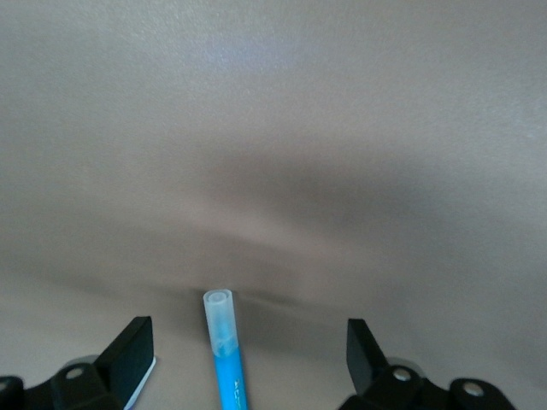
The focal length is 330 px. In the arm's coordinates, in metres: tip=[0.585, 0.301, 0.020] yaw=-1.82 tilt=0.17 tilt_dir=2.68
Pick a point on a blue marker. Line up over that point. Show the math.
Blue marker: pixel (217, 301)
Spot straight below the gripper: (257, 301)
Gap right in the picture ≈ -0.021 m
Gap up in the picture ≈ 0.003 m
Picture right, in the arm's axes = (cos(yaw), sin(yaw)) = (cos(-1.82), sin(-1.82)) = (-0.247, -0.969)
Picture up, in the arm's axes = (-sin(yaw), cos(yaw)) = (0.969, -0.247)
Move = gap right · picture right + gap up · picture up = -0.021 · (-0.247, -0.969) + 0.003 · (0.969, -0.247) = (0.008, 0.020) m
New position = tip + move = (0.585, 0.301) + (0.008, 0.020) = (0.593, 0.321) m
Distance to move = √(0.008² + 0.020²) = 0.022 m
Already lined up (within 0.02 m)? 0.022 ≥ 0.02, so no
